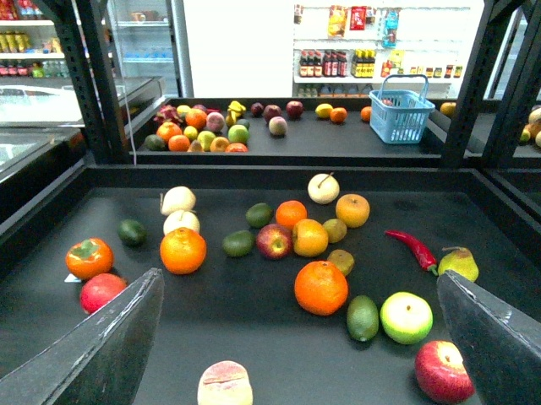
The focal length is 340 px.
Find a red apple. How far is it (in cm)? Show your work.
Pixel: (272, 241)
Edge pixels: (256, 241), (292, 241)
Size in the image = 292 − 256 = 36 px
True size ≈ 7.8 cm
Distance = focal length × true size / size in the image = 340 × 7.8 / 36 = 73.7 cm
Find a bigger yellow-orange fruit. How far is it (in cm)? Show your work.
Pixel: (310, 239)
Edge pixels: (293, 239), (328, 235)
Size in the image = √((328 − 293)² + (239 − 235)²) = 35 px
True size ≈ 7.9 cm
Distance = focal length × true size / size in the image = 340 × 7.9 / 35 = 76.7 cm
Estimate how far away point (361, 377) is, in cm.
51.9
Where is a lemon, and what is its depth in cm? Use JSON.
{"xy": [324, 110], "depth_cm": 168.2}
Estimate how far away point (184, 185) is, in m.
1.050
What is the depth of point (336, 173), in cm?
102.3
